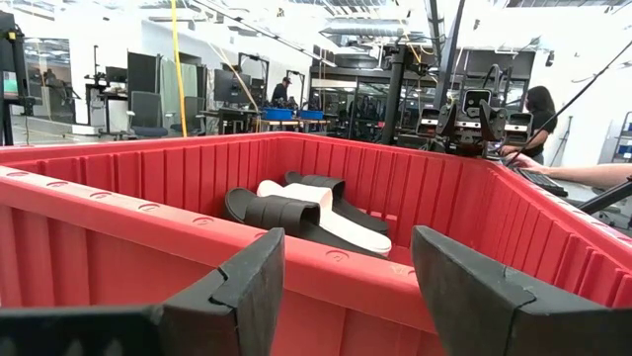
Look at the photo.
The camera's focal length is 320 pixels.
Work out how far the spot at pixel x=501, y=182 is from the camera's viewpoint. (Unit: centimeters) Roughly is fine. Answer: About 43 cm.
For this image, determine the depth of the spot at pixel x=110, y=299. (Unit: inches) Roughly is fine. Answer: 7 in or so.
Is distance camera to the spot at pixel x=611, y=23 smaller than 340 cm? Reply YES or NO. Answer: NO
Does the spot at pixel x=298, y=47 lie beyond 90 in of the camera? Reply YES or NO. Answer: YES
